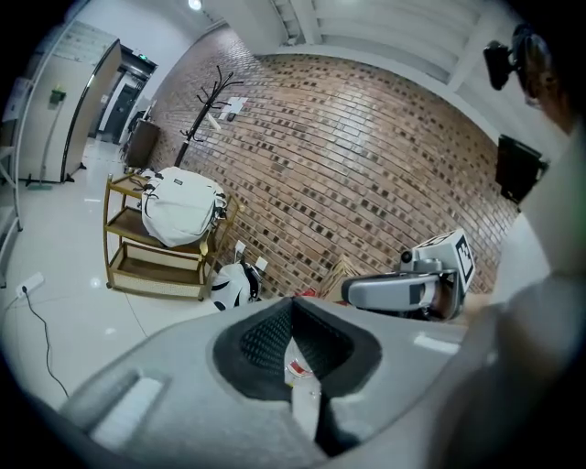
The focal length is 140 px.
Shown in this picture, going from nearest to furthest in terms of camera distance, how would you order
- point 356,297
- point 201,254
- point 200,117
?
point 356,297
point 201,254
point 200,117

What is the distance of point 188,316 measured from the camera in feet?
2.295

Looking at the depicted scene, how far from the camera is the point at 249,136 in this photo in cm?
106.4

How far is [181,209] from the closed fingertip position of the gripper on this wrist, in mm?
638

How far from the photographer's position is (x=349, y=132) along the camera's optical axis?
814 mm

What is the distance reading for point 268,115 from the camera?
3.271ft

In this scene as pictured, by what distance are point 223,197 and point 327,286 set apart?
2.381ft

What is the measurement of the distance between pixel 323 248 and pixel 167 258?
1184 millimetres

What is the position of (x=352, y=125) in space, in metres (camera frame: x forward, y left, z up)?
(0.801, -0.434, 0.758)

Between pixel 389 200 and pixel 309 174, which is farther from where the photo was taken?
pixel 309 174

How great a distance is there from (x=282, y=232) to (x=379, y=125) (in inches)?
41.73

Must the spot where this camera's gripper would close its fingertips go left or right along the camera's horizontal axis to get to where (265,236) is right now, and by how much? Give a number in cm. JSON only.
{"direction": "left", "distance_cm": 21.2}

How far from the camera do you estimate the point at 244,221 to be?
1.112m

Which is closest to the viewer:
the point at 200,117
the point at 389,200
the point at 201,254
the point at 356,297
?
the point at 356,297

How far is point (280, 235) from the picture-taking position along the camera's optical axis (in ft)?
3.335

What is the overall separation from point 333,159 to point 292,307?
0.987m

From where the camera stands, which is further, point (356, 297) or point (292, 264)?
point (292, 264)

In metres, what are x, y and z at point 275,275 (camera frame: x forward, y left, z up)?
(1.046, 0.135, -0.344)

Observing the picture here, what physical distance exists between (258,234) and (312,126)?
0.933 meters

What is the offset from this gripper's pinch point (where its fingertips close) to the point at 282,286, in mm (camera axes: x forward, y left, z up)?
(921, 85, -375)

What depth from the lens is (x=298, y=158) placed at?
94.4 centimetres

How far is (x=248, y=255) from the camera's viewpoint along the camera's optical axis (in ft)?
3.651

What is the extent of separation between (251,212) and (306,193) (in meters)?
0.465

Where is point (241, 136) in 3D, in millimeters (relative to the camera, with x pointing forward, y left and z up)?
(1093, 475, 891)

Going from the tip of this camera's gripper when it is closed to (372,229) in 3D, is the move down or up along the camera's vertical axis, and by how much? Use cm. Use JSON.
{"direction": "up", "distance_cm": 6.6}

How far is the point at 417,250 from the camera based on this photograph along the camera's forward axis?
15.2 cm
